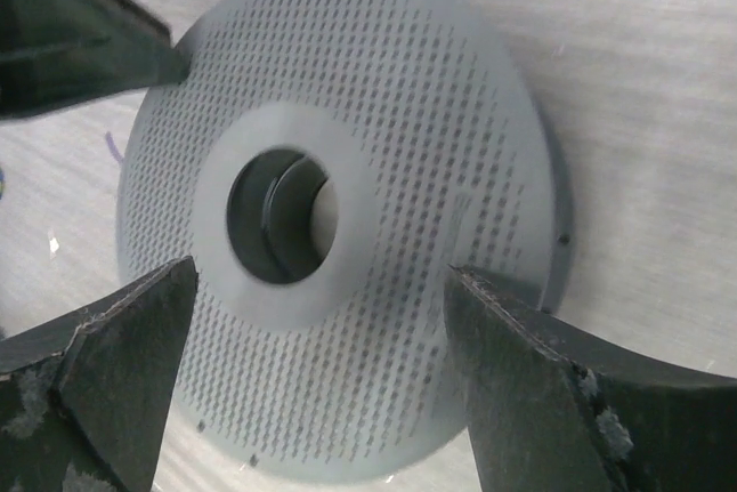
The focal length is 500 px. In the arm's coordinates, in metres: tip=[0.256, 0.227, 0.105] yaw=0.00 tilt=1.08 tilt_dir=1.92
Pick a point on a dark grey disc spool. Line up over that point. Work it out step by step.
Dark grey disc spool: pixel (355, 86)
Spot straight below the gripper: (358, 274)
Offset right in the image ≈ 0.001 m
Offset up in the image ≈ 0.066 m
Image right, in the arm's axes = (cos(yaw), sin(yaw)) = (cos(0.00), sin(0.00)) = (1.000, 0.000)
Image up, in the arm's axes = (-sin(yaw), cos(yaw)) = (0.000, 1.000)
Move = offset right · image right + offset up · image up = 0.001 · (1.000, 0.000) + 0.066 · (0.000, 1.000) = (0.001, 0.066) m
Target = tip + move = (0.256, 0.227) + (0.001, 0.066) = (0.257, 0.293) m
Distance to move = √(0.001² + 0.066²) = 0.066 m
Lined up before moving (within 0.02 m)? 0.066 ≥ 0.02, so no
